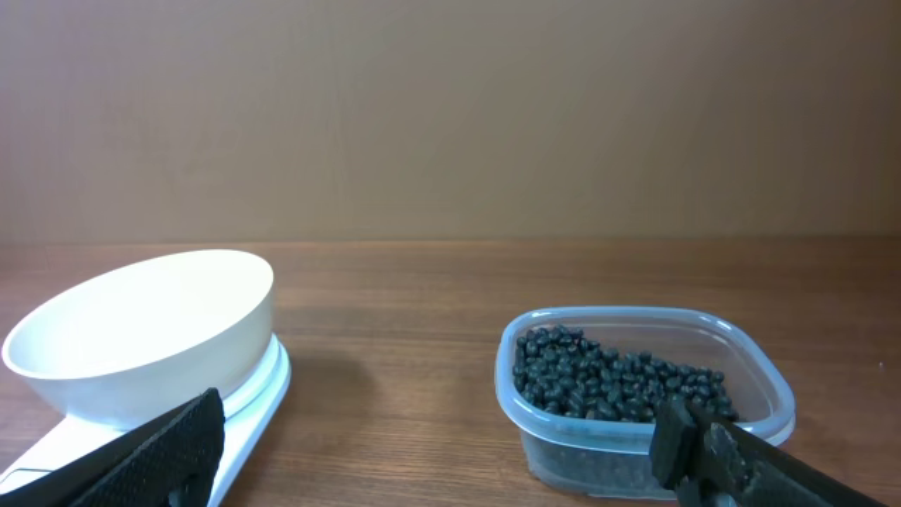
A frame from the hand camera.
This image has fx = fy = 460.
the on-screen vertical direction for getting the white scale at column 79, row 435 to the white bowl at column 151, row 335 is up
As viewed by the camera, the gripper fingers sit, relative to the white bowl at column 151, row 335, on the right.
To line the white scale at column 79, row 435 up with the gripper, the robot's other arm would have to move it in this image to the right.
